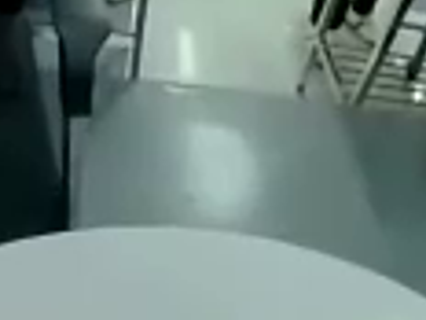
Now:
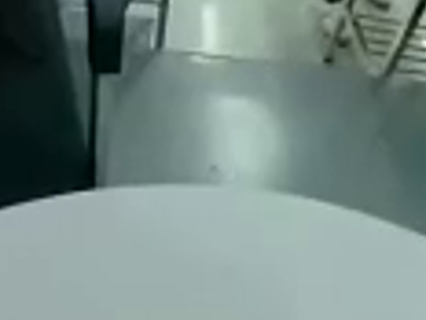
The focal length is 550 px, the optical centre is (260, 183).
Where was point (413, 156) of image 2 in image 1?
[384, 182]
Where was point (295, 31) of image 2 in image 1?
[270, 59]
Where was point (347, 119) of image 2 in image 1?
[320, 146]
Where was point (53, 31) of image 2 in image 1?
[27, 66]
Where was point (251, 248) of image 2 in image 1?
[215, 284]
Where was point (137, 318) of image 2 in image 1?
out of view
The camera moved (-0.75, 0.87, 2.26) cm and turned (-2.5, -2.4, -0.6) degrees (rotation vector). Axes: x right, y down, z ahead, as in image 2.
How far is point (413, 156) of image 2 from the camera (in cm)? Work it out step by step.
Same point in image 1: (384, 182)
Lens distortion: small
Corrected for the turn = (384, 182) rotated by (2.5, 2.4, 0.6) degrees = (409, 159)
Shift in x = 409 - 413 = -4 px, too small to triangulate
Depth: about 134.9 cm
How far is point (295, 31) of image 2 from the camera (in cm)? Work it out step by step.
Same point in image 1: (270, 59)
Lens distortion: small
Corrected for the turn = (270, 59) rotated by (2.5, 2.4, 0.6) degrees = (295, 34)
Shift in y = 34 - 31 = 3 px, too small to triangulate
Depth: about 195.4 cm
